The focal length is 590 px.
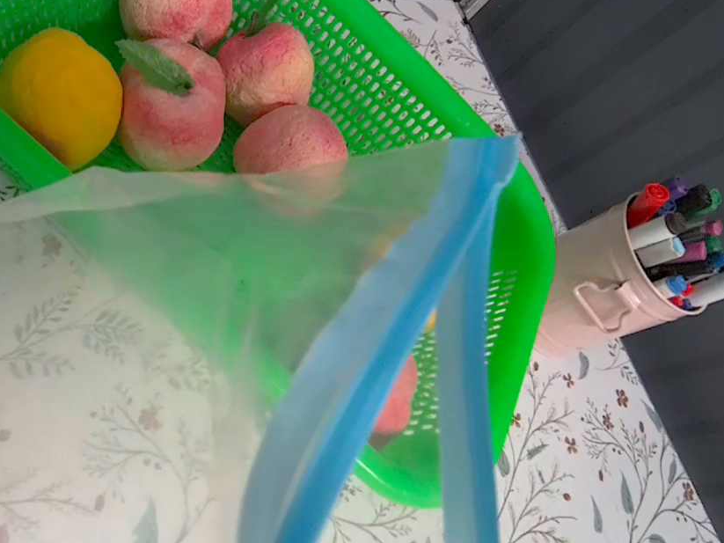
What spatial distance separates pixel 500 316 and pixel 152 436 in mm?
238

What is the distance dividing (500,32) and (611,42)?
12.5cm

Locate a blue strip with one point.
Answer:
(472, 428)

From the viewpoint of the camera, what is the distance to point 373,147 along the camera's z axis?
1.547ft

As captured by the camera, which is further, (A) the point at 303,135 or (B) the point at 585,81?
(B) the point at 585,81

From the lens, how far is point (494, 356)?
390mm

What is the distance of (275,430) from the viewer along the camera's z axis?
86 mm

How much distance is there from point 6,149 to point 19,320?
0.095 m

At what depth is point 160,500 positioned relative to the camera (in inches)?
11.38

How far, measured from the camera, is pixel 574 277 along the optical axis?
1.657 ft

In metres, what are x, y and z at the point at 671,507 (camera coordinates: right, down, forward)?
(0.260, 0.194, 0.590)

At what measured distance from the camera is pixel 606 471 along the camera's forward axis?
554 millimetres

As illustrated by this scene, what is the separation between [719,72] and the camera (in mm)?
606

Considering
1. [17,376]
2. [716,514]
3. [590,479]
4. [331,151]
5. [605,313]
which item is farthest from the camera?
[716,514]

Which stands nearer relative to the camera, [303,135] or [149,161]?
[149,161]

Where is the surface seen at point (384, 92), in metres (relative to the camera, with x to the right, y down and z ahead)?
(0.012, -0.122, 0.446)

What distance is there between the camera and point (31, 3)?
302 mm

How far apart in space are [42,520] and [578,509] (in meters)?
0.412

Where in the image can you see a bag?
[169, 272]
